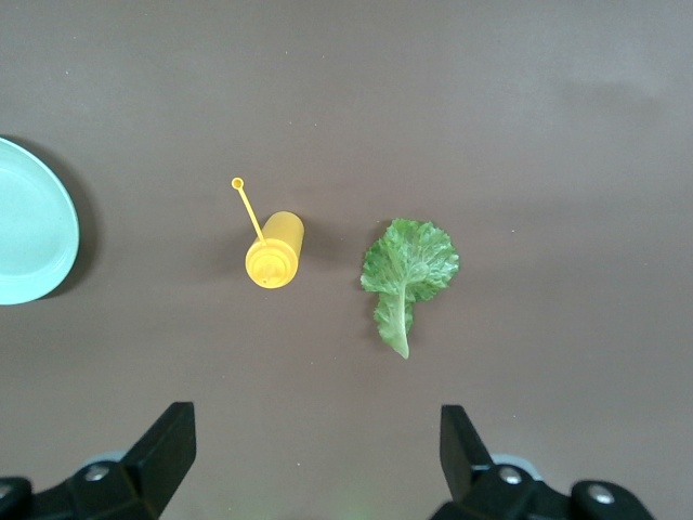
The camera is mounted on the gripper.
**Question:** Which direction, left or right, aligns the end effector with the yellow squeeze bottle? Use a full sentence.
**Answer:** Relative to the gripper, the yellow squeeze bottle is on the left.

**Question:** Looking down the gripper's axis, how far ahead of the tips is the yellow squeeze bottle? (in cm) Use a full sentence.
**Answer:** The axial distance from the jaws to the yellow squeeze bottle is 20.9cm.

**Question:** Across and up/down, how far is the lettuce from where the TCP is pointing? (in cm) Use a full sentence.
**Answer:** Pointing the fingers straight at the lettuce calls for a shift of 9.2cm right and 1.8cm up.

